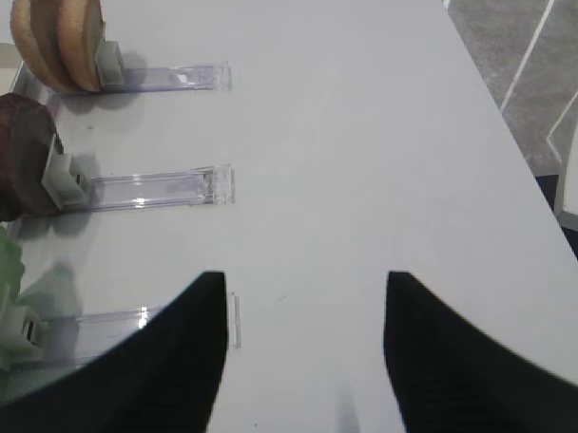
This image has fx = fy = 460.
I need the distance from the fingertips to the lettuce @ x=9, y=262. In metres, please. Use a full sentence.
The gap between the jaw tips and the lettuce @ x=9, y=262 is about 0.267 metres.
